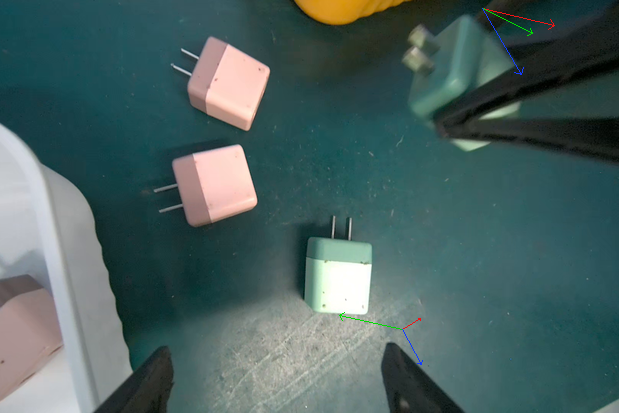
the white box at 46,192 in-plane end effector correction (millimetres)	left 96, then up 42
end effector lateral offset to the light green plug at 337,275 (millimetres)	right 38
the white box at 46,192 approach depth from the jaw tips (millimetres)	34
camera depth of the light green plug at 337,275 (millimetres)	165
